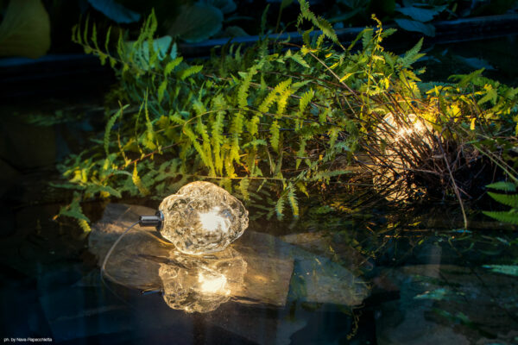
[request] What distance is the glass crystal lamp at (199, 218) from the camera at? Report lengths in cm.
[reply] About 127.1 cm
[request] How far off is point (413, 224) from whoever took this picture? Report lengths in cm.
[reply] About 137.3 cm
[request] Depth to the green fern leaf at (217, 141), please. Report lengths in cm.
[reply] About 144.0 cm
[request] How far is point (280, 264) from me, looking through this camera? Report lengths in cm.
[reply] About 128.2 cm
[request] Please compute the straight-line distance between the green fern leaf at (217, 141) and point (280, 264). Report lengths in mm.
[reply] About 305 mm
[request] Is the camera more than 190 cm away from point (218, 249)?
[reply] Nope
